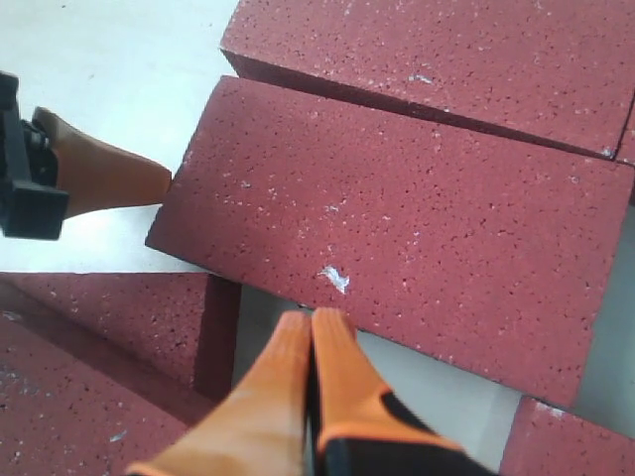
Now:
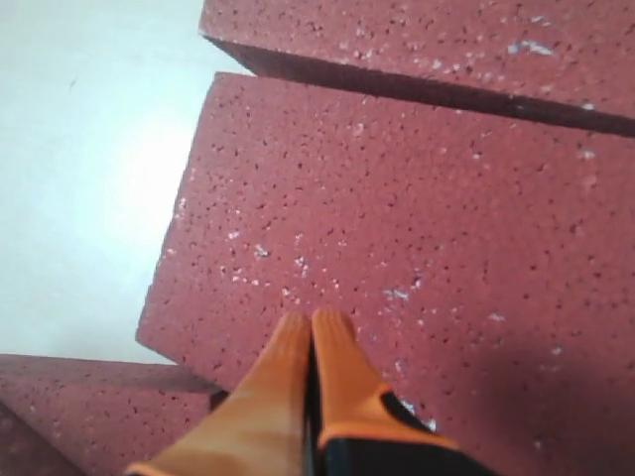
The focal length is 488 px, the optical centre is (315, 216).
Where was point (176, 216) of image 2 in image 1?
[184, 162]
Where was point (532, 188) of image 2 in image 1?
[408, 152]
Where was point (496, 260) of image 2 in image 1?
[387, 189]
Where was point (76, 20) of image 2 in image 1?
[97, 34]
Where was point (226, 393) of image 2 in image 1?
[210, 279]
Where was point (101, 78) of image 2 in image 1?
[114, 78]
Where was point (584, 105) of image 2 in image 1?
[436, 109]
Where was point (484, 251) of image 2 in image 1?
[381, 184]
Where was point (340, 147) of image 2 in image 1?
[302, 124]
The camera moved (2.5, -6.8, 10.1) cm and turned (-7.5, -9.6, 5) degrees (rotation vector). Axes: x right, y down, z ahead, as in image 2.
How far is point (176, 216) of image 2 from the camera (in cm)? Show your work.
In image 1: (184, 162)
Lens distortion: small
With the camera's turn undone = (184, 162) rotated by (7.5, 9.6, -5) degrees = (260, 107)
Parallax in y = 107 − 216 = -109 px
Pixels from centre = 107 − 216 = -109 px
Depth = (focal length × move down − pixels from centre × move ahead) ÷ parallax = (488 × (-6.8) − (-109) × 10.1) ÷ (-109) = (-3318.4 − (-1100.9)) ÷ (-109) = -2217.5 ÷ (-109) = 20.3 cm
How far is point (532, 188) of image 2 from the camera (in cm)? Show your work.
In image 1: (408, 152)
Lens distortion: small
With the camera's turn undone = (408, 152) rotated by (7.5, 9.6, -5) degrees = (491, 68)
Parallax in y = 68 − 188 = -120 px
Pixels from centre = 68 − 216 = -148 px
Depth = (focal length × move down − pixels from centre × move ahead) ÷ parallax = (488 × (-6.8) − (-148) × 10.1) ÷ (-120) = (-3318.4 − (-1494.8)) ÷ (-120) = -1823.6 ÷ (-120) = 15.2 cm
